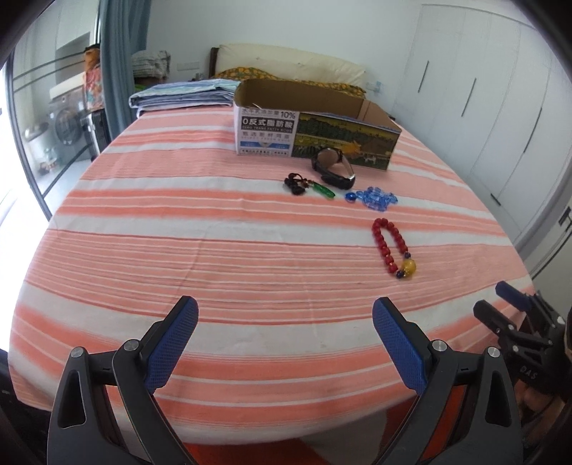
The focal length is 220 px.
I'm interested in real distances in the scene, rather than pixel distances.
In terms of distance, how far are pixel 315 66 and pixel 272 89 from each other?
2.097 meters

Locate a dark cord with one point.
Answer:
[295, 188]

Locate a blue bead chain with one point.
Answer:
[375,197]

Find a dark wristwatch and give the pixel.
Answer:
(334,168)

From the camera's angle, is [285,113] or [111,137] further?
[111,137]

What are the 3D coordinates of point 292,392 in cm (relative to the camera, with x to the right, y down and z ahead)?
(0.6, 10.6, 12.4)

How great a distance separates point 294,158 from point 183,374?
321 mm

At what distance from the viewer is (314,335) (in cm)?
15.7

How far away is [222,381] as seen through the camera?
12.2cm

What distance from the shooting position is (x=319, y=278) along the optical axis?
194 mm

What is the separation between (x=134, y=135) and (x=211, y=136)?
181 mm

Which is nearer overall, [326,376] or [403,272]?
[326,376]

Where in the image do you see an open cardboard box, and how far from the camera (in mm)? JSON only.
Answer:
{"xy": [315, 138], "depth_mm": 314}

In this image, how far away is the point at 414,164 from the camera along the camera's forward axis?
42.8cm

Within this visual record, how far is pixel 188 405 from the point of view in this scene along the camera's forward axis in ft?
0.344

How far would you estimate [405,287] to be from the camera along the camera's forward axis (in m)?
0.198

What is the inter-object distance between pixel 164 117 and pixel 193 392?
543mm

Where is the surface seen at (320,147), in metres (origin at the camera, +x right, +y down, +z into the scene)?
(0.057, -0.142, 0.326)

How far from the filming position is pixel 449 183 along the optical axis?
1.357ft

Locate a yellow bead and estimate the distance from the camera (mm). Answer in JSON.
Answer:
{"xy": [409, 267], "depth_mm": 204}

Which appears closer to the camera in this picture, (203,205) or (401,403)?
(401,403)

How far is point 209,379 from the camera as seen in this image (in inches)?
4.76
